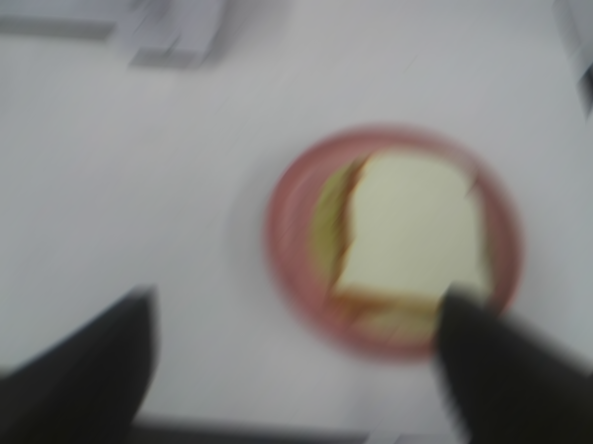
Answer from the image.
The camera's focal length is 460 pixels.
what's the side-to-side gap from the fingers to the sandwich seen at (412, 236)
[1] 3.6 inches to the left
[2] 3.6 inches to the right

[2]

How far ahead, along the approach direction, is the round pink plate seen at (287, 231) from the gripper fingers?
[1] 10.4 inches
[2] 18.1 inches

[1]

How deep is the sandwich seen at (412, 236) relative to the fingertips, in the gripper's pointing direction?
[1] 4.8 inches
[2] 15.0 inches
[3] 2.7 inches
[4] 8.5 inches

[4]

